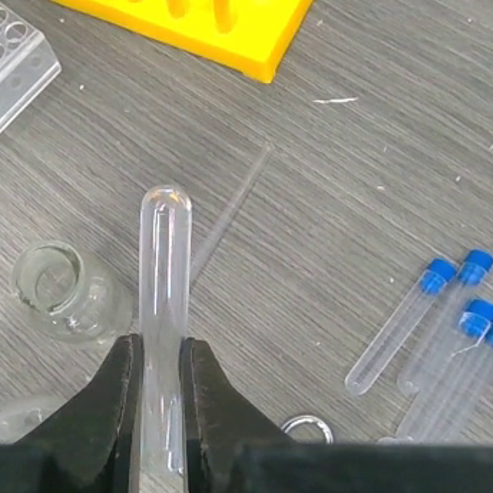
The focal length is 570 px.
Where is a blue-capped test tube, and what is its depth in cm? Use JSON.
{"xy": [439, 274], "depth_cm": 29.2}
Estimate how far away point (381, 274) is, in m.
0.31
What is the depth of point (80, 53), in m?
0.37
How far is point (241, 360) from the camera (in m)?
0.31
